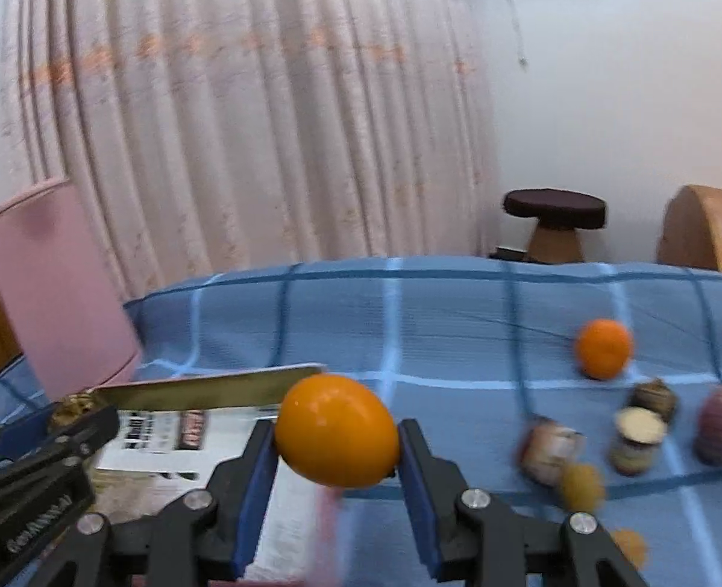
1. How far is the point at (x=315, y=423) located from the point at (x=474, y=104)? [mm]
about 2417 millimeters
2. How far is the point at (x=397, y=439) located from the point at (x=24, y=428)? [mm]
about 191 millimeters
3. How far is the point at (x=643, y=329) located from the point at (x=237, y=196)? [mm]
about 1160 millimeters
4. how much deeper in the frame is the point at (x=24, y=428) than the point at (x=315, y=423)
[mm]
about 23 millimeters
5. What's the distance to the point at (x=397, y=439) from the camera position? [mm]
about 109 millimeters
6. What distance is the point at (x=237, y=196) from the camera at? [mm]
about 1148 millimeters
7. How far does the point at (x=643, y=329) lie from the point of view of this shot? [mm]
about 255 millimeters
